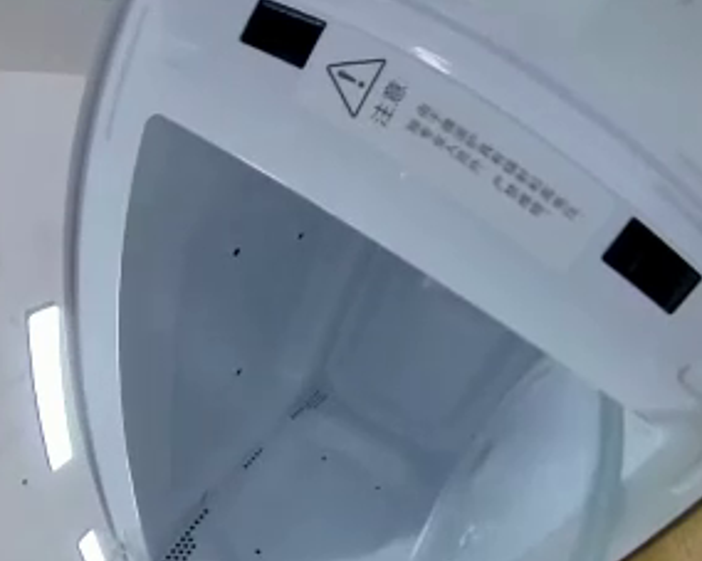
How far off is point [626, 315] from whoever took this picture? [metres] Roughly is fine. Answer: 0.07 m
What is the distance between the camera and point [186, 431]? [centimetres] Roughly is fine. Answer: 25 cm
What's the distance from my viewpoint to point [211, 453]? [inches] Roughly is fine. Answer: 11 in
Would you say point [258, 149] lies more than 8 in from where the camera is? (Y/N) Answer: N
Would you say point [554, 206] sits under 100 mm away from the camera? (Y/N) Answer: Y
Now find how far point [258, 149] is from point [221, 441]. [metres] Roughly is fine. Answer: 0.26 m
